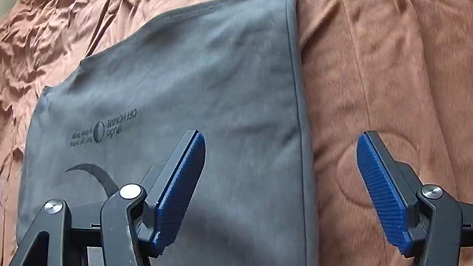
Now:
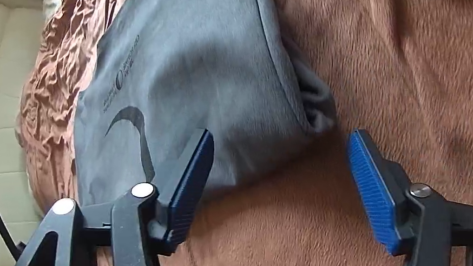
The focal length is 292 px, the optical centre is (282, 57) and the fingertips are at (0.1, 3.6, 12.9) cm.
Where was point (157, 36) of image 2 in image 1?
[162, 139]
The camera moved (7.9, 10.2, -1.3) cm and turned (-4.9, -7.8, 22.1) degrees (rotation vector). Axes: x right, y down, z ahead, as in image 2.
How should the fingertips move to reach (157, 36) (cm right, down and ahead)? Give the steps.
In image 1: (162, 139)
Lens distortion: too large to triangulate
Estimated depth ≈ 27.6 cm
Right of the camera ≈ -12.7 cm
Down from the camera ≈ -2.1 cm
Offset = (right, down, depth) − fingertips = (-12.7, -2.1, 27.6) − (0.1, 3.6, 12.9) = (-12.8, -5.7, 14.7) cm
Would the fingertips close on that exact spot? no
